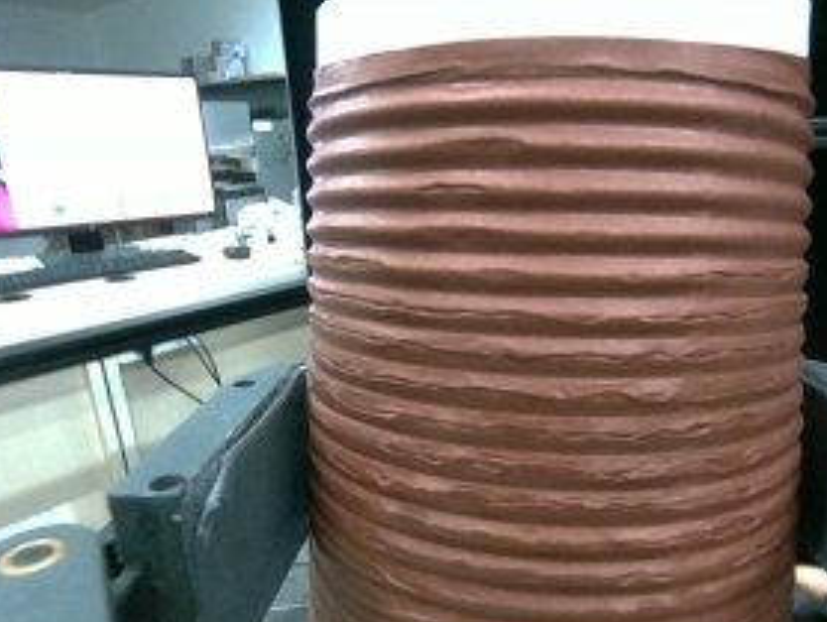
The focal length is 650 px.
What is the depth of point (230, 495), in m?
0.071
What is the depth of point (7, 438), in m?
1.212
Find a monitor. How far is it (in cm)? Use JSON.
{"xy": [49, 150], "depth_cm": 142.9}
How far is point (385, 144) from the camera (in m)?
0.067
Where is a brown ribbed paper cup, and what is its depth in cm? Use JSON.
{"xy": [560, 197], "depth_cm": 6.1}
